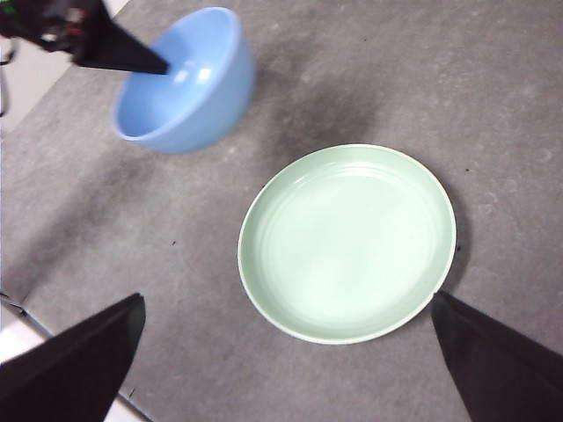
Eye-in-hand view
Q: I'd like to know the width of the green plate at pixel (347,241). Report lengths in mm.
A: roughly 196mm
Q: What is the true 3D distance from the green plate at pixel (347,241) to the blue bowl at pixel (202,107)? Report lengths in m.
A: roughly 0.178m
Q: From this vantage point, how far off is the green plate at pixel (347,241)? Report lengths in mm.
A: roughly 377mm
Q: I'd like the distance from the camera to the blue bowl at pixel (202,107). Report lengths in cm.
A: roughly 31.2cm
